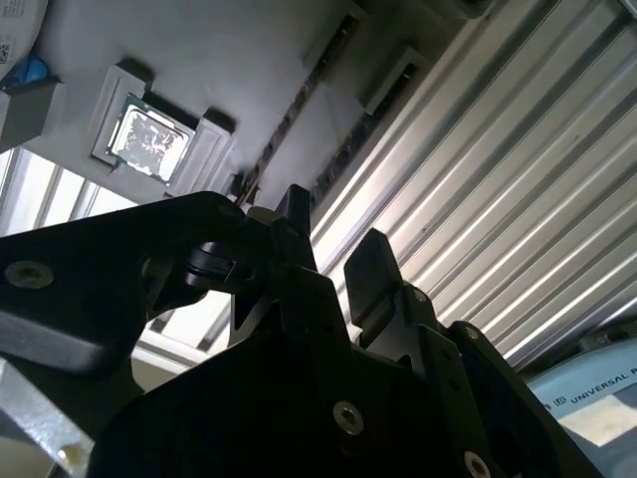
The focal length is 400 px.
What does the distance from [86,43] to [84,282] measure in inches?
6.91

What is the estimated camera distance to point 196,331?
11.97 inches

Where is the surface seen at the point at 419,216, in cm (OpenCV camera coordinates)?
(6.7, -1.4, 25.9)

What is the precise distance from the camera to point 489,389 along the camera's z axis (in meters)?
0.095

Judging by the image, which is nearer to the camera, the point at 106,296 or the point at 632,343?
the point at 106,296

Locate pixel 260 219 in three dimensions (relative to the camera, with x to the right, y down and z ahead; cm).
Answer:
(-1.7, -0.6, 11.9)

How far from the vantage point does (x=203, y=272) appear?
0.097 meters

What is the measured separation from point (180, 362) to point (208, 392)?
11.17 inches

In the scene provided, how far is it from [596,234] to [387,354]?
24.2cm

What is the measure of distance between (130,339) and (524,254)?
0.276 m

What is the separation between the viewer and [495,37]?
204 millimetres

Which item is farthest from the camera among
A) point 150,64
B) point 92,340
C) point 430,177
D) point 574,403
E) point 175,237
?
point 574,403

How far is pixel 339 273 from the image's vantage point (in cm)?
28.0

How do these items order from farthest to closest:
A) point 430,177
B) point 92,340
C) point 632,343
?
point 632,343
point 430,177
point 92,340

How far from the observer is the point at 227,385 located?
0.223 feet

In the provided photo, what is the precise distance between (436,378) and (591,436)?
371 mm

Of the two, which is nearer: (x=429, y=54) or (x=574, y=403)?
(x=429, y=54)

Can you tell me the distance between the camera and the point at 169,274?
9.0 centimetres

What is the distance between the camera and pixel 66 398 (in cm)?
6.0

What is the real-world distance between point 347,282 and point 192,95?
0.435ft

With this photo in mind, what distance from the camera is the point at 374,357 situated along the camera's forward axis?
0.280ft

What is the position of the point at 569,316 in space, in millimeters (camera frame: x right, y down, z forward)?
(201, 62, 310)

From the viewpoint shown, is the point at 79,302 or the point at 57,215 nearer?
the point at 79,302
